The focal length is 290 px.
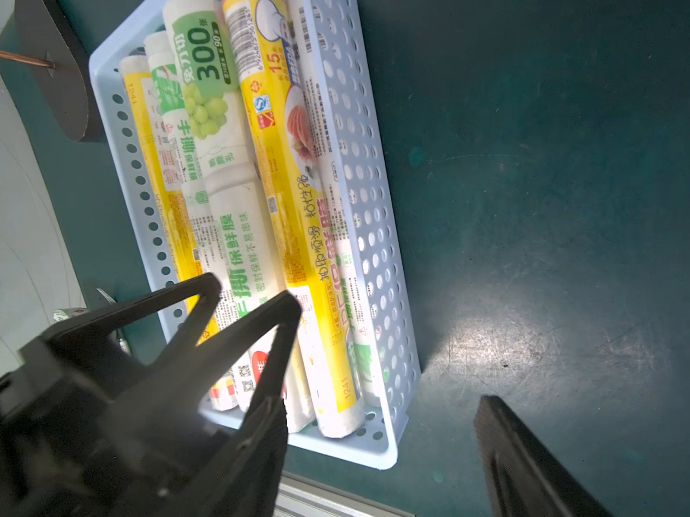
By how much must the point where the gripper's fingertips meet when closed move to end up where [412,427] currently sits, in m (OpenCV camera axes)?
(0.055, 0.107, 0.191)

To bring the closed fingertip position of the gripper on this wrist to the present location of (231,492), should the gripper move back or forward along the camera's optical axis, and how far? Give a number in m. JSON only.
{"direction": "back", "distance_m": 0.024}

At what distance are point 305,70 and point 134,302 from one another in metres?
0.171

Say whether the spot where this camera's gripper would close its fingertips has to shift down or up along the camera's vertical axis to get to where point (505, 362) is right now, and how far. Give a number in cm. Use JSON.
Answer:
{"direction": "down", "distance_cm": 2.9}

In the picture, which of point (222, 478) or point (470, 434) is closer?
point (222, 478)

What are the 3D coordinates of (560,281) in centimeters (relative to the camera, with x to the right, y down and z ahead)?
(15.5, 1.6, 19.6)

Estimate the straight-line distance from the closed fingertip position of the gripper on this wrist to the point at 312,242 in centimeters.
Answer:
13.3

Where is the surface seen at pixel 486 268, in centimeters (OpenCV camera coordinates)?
(11.2, 0.7, 22.0)

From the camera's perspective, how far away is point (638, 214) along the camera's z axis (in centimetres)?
16.6

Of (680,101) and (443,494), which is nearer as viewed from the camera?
(680,101)

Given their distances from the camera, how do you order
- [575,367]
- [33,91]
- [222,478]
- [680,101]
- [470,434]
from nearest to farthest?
[222,478], [680,101], [575,367], [470,434], [33,91]

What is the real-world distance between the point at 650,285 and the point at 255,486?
240 millimetres

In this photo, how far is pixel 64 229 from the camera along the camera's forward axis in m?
0.615

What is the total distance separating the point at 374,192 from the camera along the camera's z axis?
21.9 cm

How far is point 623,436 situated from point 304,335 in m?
0.241

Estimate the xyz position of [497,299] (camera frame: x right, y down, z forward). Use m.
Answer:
(0.122, 0.030, 0.220)

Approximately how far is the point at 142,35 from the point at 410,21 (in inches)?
8.51

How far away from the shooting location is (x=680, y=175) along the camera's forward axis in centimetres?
15.3

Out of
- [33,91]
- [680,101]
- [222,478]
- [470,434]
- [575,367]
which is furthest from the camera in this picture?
[33,91]

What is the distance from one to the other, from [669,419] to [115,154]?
0.495 m

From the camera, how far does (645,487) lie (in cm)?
19.2

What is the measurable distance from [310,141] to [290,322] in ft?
0.395

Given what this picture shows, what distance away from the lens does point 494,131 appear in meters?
0.199

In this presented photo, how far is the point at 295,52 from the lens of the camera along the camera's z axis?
0.197m

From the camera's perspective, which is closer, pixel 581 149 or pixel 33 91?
pixel 581 149

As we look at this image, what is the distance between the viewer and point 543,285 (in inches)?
7.94

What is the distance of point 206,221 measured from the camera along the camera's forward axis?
9.97 inches
